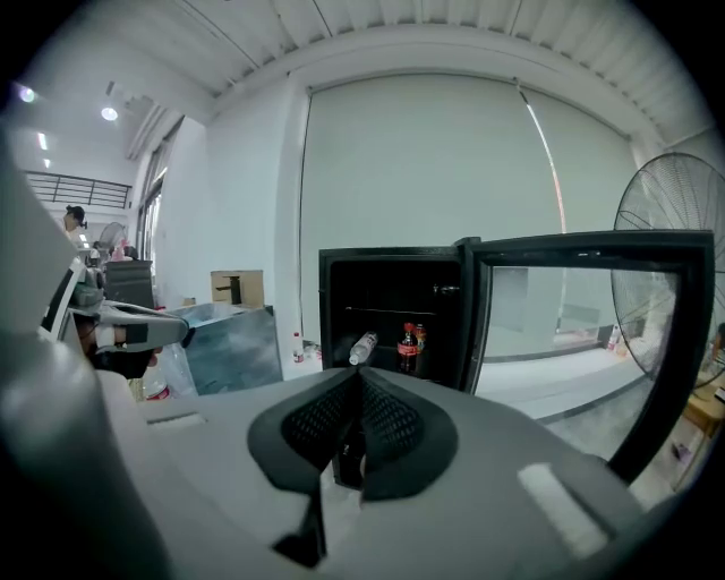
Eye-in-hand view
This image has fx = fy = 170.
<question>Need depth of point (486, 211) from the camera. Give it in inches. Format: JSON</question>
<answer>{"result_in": 30.0}</answer>
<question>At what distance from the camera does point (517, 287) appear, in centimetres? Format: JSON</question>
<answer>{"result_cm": 23.2}</answer>
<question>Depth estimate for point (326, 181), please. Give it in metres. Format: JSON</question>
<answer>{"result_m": 0.984}</answer>
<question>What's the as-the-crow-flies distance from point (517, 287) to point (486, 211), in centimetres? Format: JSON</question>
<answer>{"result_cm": 79.0}</answer>
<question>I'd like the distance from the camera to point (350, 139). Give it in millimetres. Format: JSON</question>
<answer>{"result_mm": 914}</answer>
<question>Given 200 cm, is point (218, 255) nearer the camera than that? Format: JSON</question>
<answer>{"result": true}</answer>
